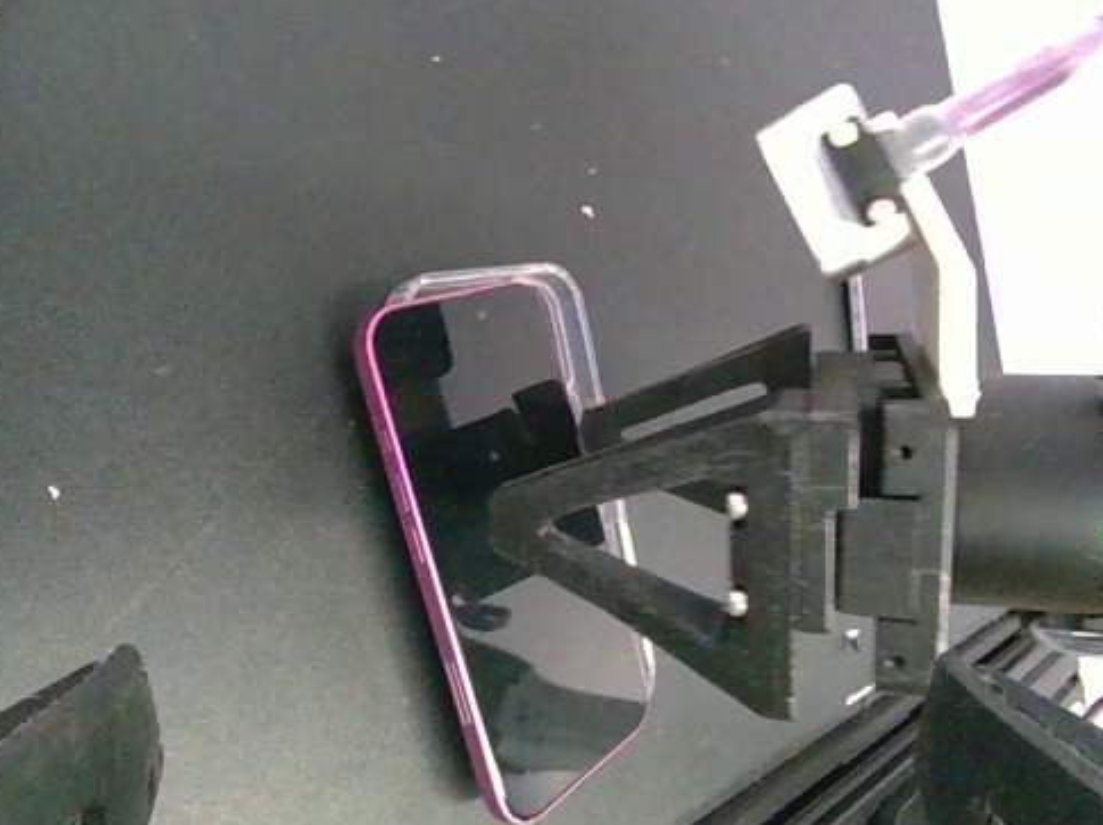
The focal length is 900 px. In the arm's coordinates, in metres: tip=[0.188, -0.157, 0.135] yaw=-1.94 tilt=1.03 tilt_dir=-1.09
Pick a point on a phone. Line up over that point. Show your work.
Phone: at (476, 360)
Where the gripper would land: (72, 668)
Error right in the picture: about 0.098 m
Error up in the picture: about 0.085 m
Picture right, in the arm's axes = (cos(yaw), sin(yaw)) = (cos(-1.94), sin(-1.94)) = (-0.361, -0.933)
Picture up, in the arm's axes = (-sin(yaw), cos(yaw)) = (0.933, -0.361)
Move = error right * picture right + error up * picture up = 0.098 * (-0.361, -0.933) + 0.085 * (0.933, -0.361) = (0.044, -0.122) m
Target = tip + move = (0.188, -0.157) + (0.044, -0.122) = (0.232, -0.279) m
Distance to move = sqrt(0.044^2 + (-0.122)^2) = 0.130 m
Already lined up (within 0.02 m)? 0.130 >= 0.02, so no
